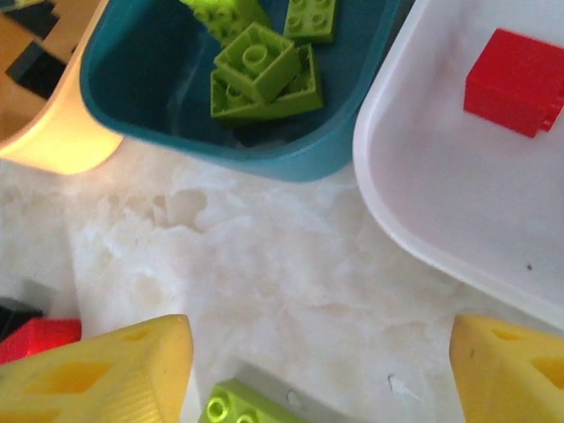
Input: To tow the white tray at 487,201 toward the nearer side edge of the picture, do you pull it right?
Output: yes
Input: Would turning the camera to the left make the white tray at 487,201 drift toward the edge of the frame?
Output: yes
